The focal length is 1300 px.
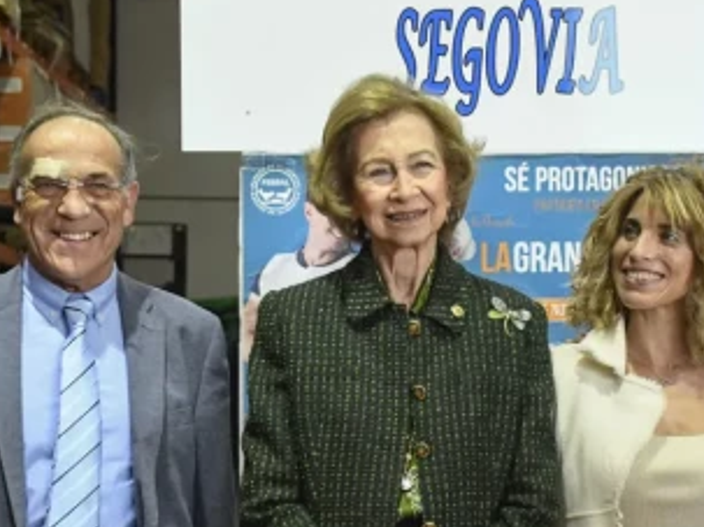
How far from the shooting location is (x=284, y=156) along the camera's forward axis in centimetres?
285

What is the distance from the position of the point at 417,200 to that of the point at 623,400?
481 mm

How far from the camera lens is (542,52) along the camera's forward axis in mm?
2815

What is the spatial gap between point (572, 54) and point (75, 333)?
1.35 metres

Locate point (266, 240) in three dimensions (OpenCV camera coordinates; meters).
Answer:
(-0.19, -0.05, 2.86)

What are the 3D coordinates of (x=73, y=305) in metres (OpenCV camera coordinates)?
(-0.41, 0.06, 1.95)

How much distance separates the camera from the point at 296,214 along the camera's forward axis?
9.35ft

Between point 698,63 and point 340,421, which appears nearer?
point 340,421

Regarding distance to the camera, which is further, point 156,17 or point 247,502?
point 156,17

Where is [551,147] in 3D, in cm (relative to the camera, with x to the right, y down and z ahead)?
(43, -25, 283)

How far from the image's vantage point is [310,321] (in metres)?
1.87

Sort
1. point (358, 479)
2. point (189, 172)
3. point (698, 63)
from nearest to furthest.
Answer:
1. point (358, 479)
2. point (698, 63)
3. point (189, 172)

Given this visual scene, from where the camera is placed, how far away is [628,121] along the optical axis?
280 centimetres

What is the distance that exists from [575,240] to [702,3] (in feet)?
1.88

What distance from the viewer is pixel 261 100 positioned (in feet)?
9.38

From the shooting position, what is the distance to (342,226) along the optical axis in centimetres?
199

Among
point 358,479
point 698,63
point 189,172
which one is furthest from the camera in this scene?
point 189,172

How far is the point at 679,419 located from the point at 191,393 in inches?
30.3

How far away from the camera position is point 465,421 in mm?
1800

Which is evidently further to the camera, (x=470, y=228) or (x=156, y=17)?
(x=156, y=17)

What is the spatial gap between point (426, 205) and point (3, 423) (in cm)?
67

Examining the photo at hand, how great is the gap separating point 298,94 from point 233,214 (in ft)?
25.7

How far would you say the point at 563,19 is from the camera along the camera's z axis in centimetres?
281
